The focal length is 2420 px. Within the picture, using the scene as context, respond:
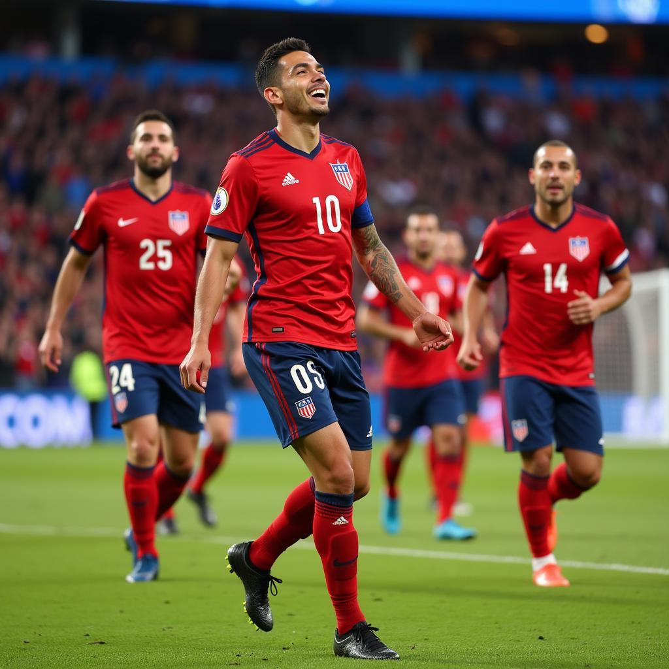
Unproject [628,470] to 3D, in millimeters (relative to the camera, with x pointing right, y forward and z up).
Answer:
(3950, 32531, -1832)

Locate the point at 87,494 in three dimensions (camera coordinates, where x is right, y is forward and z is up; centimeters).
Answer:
(-266, 2597, -172)

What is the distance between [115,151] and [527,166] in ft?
39.2

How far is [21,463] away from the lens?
3556 cm

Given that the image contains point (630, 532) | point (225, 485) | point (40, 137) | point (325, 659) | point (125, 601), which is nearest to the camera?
point (325, 659)

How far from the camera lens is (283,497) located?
2536 cm

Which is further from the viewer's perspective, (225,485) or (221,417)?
(225,485)

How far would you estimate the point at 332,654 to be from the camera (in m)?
9.62

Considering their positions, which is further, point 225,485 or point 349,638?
point 225,485

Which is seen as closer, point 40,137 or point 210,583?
point 210,583

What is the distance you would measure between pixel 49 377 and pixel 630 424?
10983mm

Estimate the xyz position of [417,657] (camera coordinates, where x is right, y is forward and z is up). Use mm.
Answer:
(322, 9414, -1258)

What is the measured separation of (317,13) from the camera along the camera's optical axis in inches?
2569

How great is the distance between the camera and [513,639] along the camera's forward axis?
10203mm

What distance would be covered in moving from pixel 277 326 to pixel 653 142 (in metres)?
55.1

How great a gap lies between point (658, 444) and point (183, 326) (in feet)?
96.4

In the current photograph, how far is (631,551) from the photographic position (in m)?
16.3

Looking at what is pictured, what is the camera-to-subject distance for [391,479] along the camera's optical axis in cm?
1953

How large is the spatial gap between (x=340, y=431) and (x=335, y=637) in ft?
2.70

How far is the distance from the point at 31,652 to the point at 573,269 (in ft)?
16.7

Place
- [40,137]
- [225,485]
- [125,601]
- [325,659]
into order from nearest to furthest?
[325,659]
[125,601]
[225,485]
[40,137]

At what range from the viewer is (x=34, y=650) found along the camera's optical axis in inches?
388

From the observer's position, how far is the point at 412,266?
807 inches
